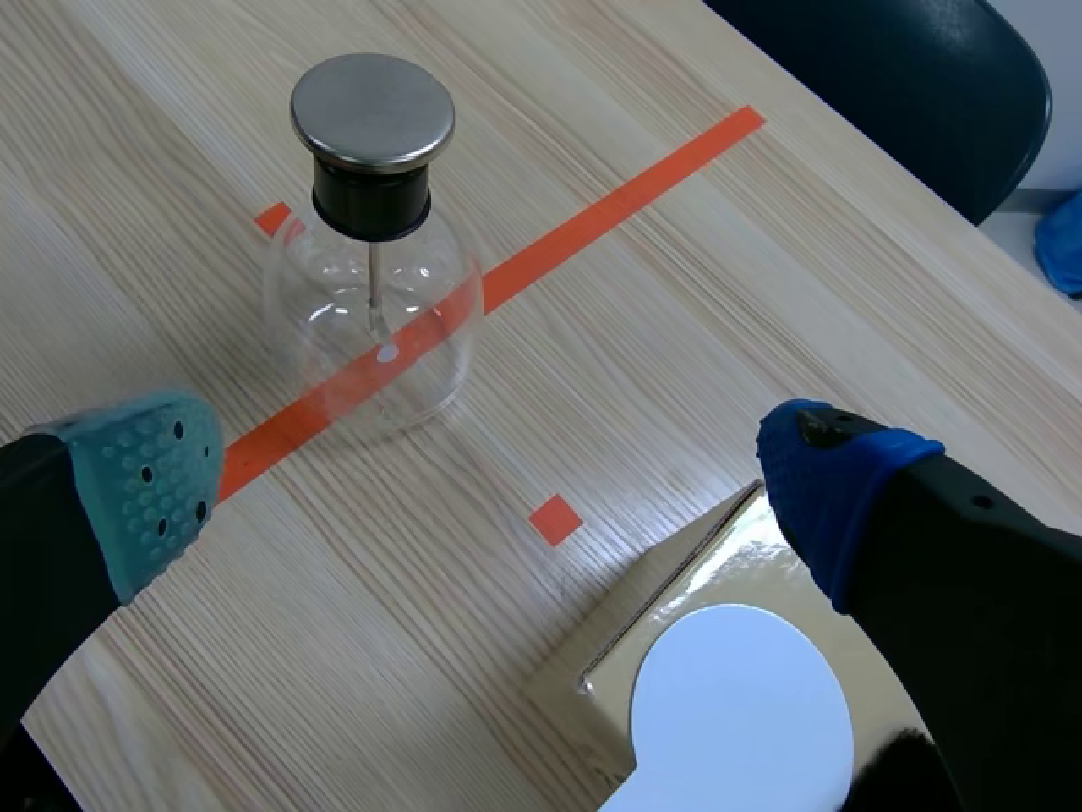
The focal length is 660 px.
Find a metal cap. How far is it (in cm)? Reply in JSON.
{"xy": [374, 114], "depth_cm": 19.8}
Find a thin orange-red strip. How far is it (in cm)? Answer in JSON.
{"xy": [283, 432], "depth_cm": 30.8}
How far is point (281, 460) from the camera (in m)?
0.303
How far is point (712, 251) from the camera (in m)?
0.411
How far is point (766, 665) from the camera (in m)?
0.202
